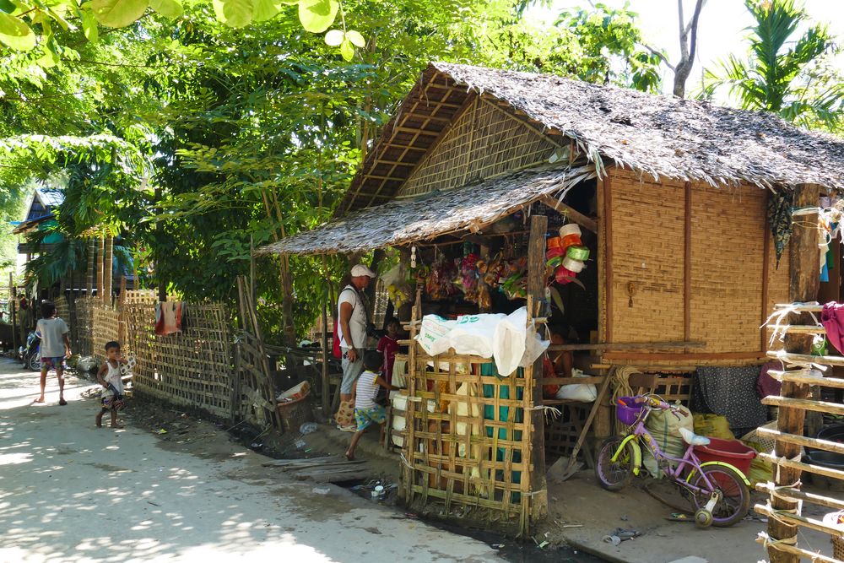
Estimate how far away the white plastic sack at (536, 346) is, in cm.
603.9
